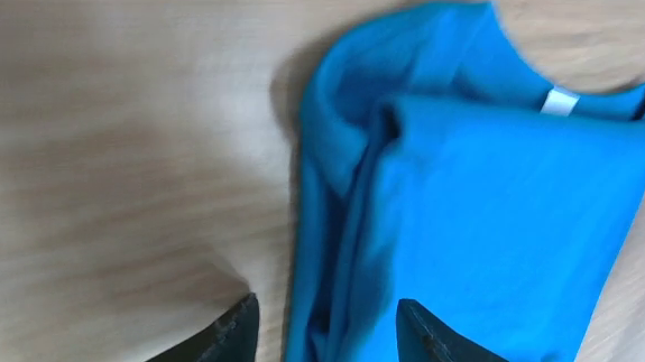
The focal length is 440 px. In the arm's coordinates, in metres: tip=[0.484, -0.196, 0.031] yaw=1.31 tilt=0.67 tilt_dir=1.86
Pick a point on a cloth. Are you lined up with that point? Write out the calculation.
Cloth: at (471, 203)
Going straight down, the gripper lands at: (329, 301)
Gap right in the image ≈ 0.058 m
Gap up in the image ≈ 0.025 m
Image right, in the arm's axes = (cos(yaw), sin(yaw)) = (cos(1.31), sin(1.31)) = (0.258, 0.966)
Image up, in the arm's axes = (-sin(yaw), cos(yaw)) = (-0.966, 0.258)
Move = gap right × image right + gap up × image up = 0.058 × (0.258, 0.966) + 0.025 × (-0.966, 0.258) = (-0.009, 0.062) m
New position = tip + move = (0.484, -0.196) + (-0.009, 0.062) = (0.475, -0.134) m
Distance to move = √((-0.009)² + 0.062²) = 0.063 m
Lined up (within 0.02 m)? 0.063 ≥ 0.02, so no
